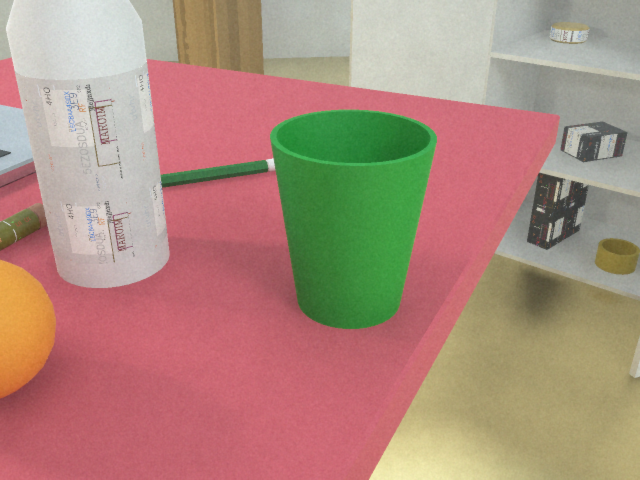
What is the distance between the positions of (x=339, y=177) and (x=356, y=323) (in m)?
0.082

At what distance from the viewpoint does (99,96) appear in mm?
315

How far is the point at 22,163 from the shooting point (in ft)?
1.604

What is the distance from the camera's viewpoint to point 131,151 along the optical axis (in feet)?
1.103

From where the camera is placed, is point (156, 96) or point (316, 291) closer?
point (316, 291)

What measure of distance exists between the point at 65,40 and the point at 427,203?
25.2 cm

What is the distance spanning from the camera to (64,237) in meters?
0.350

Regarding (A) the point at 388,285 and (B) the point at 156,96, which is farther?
(B) the point at 156,96

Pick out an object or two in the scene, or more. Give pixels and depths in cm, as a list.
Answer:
- cup [351, 209]: 28.8 cm

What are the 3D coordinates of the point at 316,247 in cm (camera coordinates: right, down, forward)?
(-0.2, 0.3, 30.5)

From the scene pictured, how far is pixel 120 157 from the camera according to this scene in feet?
1.092

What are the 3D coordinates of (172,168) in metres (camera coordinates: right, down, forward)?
(-0.112, -0.054, 0.510)

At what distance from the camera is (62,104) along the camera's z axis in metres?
0.313

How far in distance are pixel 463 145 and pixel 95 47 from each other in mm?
335

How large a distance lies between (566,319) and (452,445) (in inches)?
18.55

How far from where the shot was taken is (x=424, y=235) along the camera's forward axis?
415mm

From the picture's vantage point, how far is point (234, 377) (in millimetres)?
297
